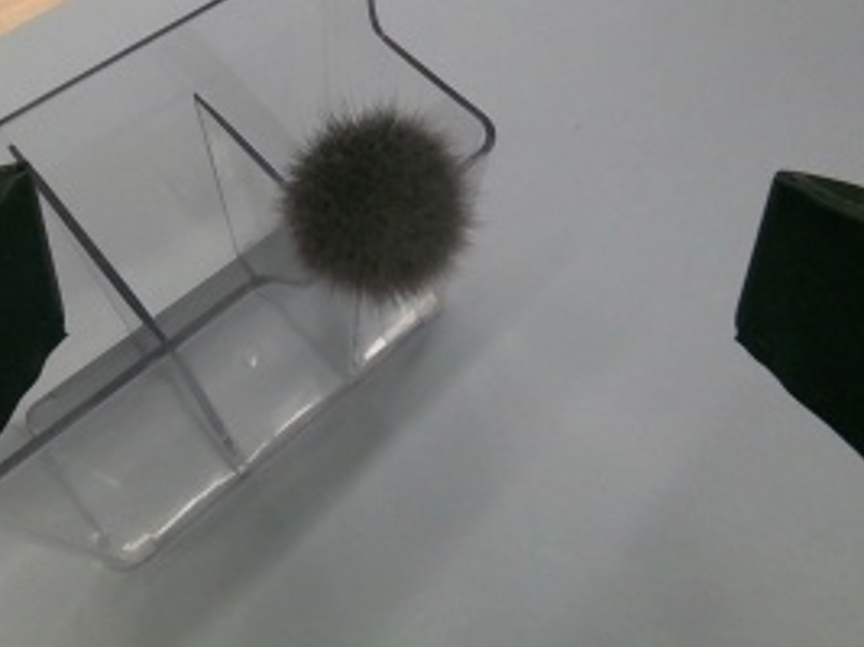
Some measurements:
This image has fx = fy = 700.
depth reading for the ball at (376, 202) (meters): 0.10
